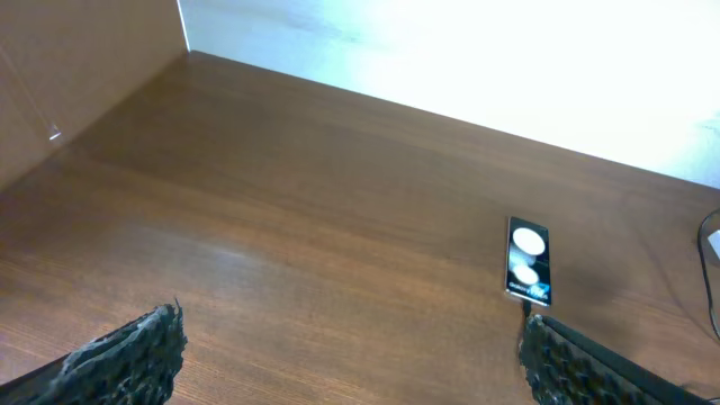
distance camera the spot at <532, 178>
approximately 29.9in
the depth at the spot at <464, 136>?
approximately 32.3in
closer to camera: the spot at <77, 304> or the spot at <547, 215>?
the spot at <77, 304>
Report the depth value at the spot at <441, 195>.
approximately 26.7in
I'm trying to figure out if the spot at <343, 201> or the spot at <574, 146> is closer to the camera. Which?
the spot at <343, 201>
